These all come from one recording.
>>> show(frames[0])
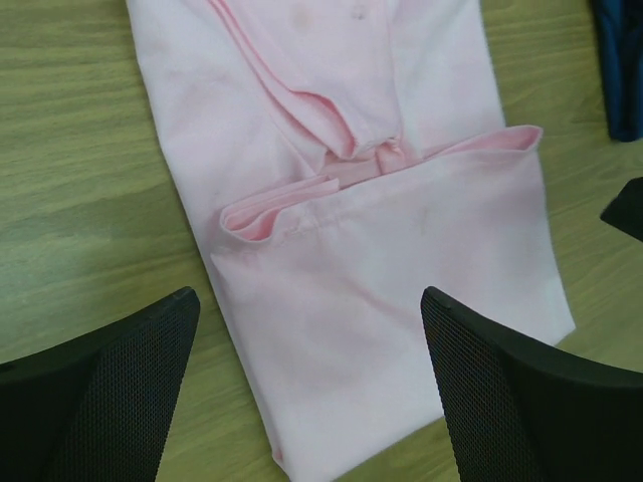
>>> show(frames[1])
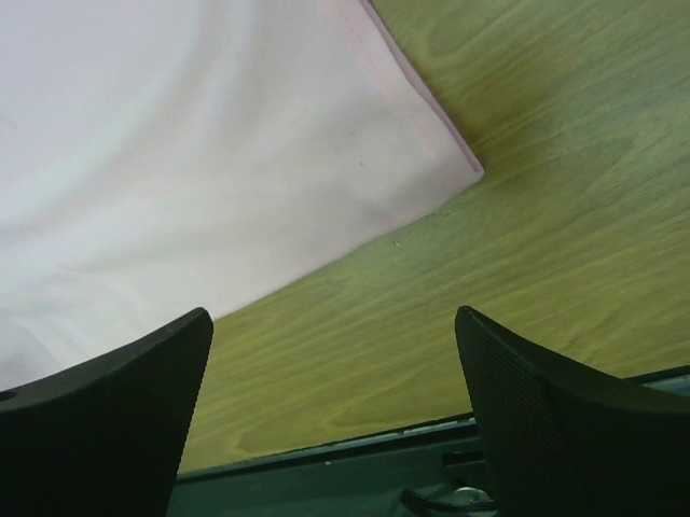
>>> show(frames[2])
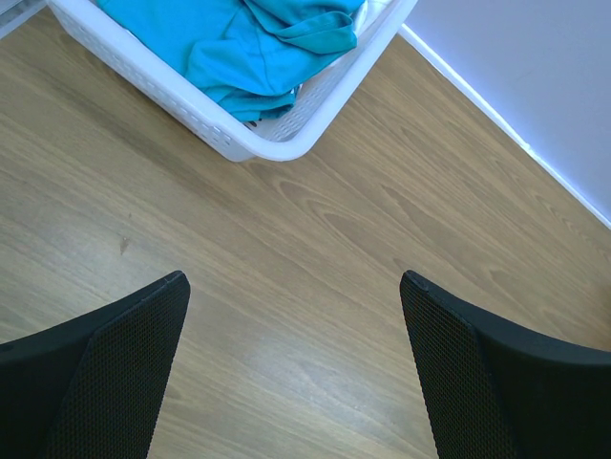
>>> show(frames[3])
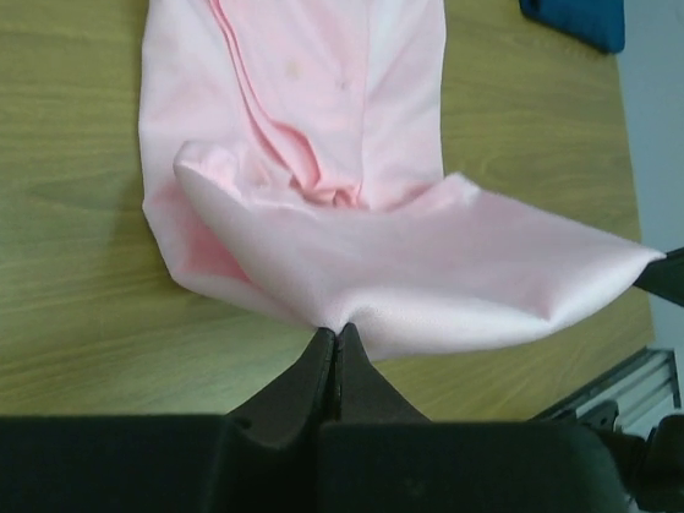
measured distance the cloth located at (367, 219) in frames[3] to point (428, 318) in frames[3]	17.2 centimetres.
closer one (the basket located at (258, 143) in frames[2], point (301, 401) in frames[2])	The basket located at (258, 143) in frames[2].
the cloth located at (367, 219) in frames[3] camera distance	32.8 centimetres.
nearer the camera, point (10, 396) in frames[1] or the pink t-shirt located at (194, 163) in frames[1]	Point (10, 396) in frames[1].
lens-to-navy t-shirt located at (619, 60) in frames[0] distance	35.9 centimetres.
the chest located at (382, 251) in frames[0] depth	27.0 centimetres.
